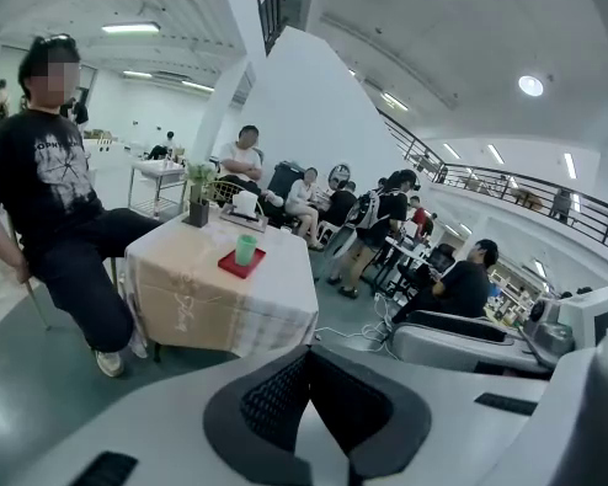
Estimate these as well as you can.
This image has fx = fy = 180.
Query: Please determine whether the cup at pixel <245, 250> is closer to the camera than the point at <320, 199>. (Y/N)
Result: Y
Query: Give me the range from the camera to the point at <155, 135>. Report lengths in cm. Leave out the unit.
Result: 370.7
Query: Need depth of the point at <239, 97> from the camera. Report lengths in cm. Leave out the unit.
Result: 325.9
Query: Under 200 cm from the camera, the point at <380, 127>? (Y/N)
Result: N
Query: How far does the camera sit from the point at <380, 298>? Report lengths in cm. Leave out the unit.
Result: 236.1
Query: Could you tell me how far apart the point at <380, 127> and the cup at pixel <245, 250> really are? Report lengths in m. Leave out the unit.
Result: 4.145
